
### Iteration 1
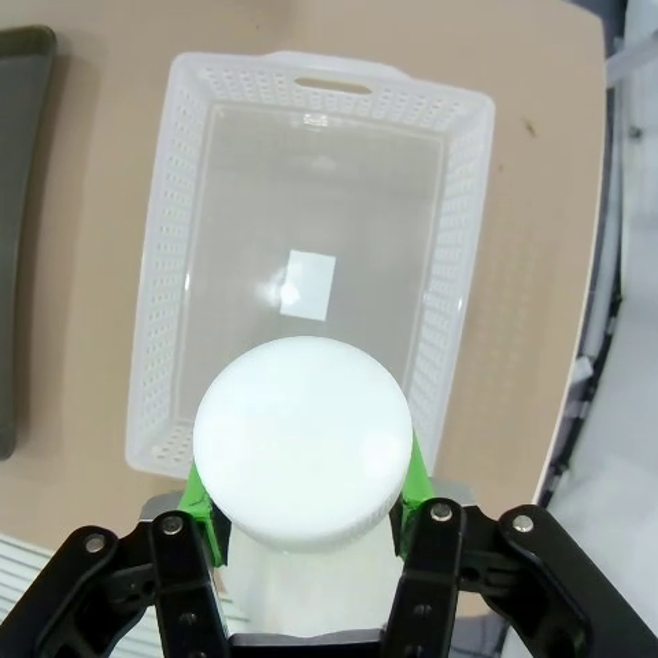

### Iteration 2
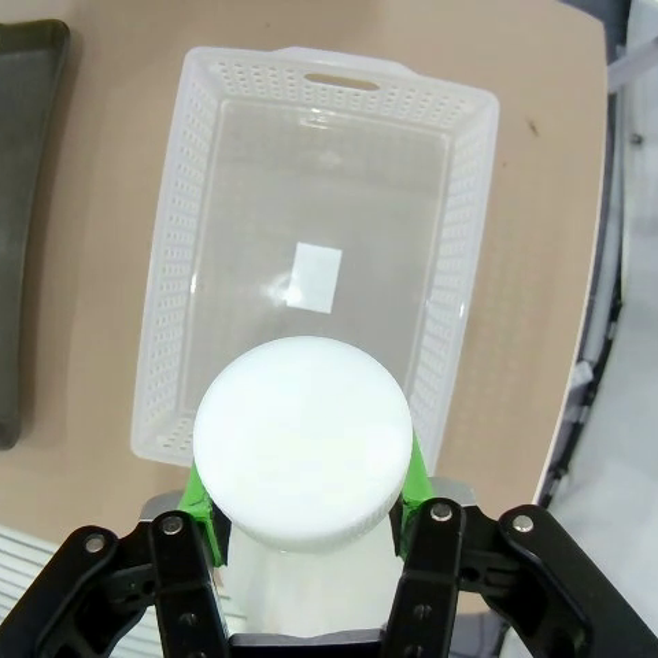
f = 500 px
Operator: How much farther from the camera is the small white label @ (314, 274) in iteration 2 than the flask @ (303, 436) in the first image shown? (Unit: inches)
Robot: 10.9

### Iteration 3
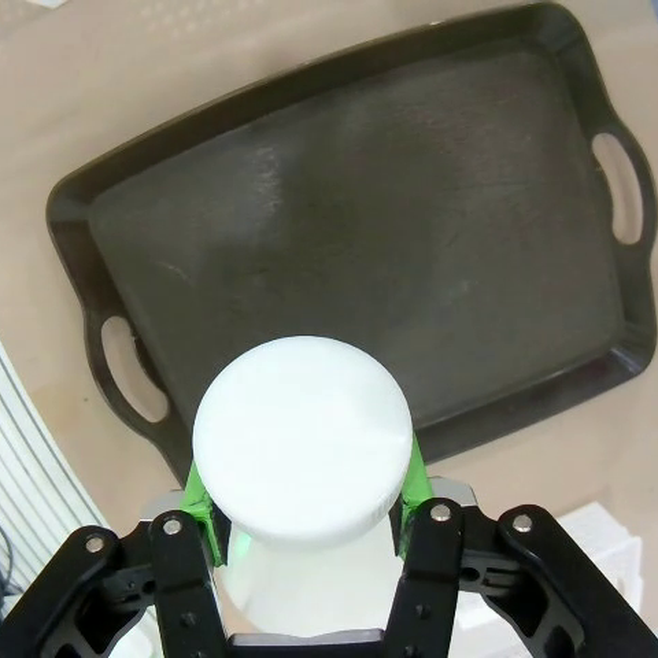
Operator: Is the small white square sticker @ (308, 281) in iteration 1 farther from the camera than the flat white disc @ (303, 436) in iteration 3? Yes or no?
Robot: Yes.
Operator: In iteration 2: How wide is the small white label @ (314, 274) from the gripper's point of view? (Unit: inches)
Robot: 1.4
